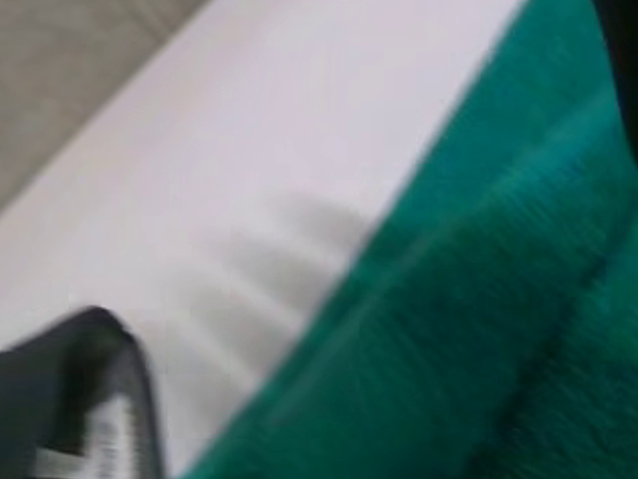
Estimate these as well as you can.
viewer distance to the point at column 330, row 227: 0.295 metres
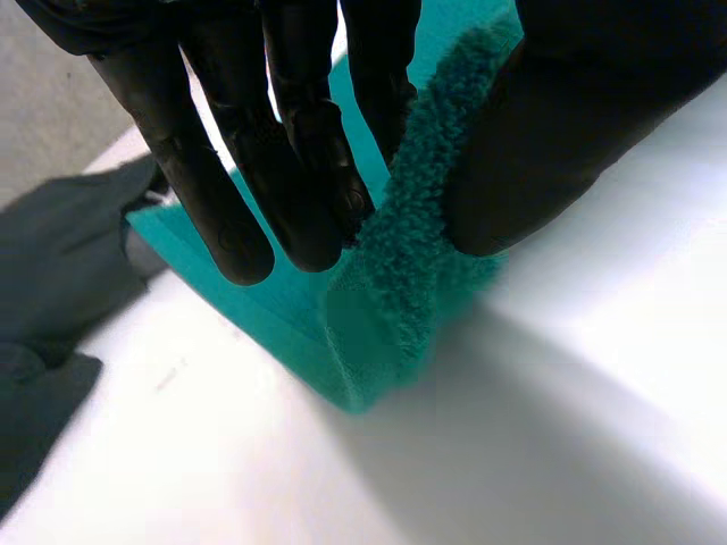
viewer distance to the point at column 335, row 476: 0.200 metres
